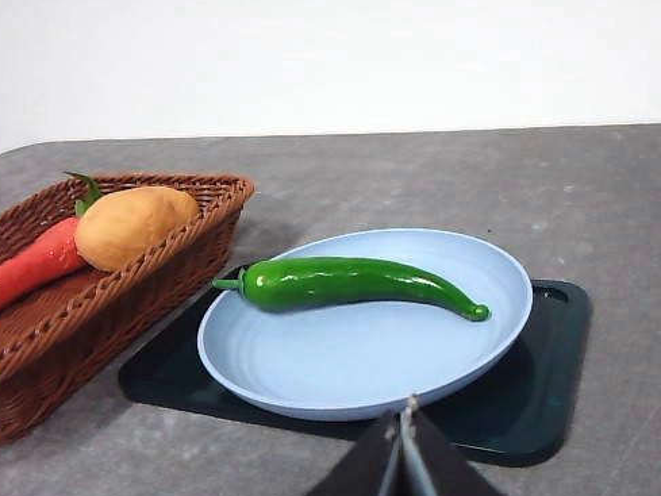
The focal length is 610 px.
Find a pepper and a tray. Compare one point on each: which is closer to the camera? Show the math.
Pepper: pixel (280, 283), depth ≈ 39.2 cm
Tray: pixel (508, 418), depth ≈ 30.6 cm
Comparison: 30.6 < 39.2
Answer: tray
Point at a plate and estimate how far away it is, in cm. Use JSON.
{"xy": [334, 362], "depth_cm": 35.9}
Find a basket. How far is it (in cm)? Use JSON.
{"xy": [29, 356], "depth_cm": 30.6}
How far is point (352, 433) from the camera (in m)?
0.31
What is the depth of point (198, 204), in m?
0.50
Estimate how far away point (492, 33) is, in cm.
67.6
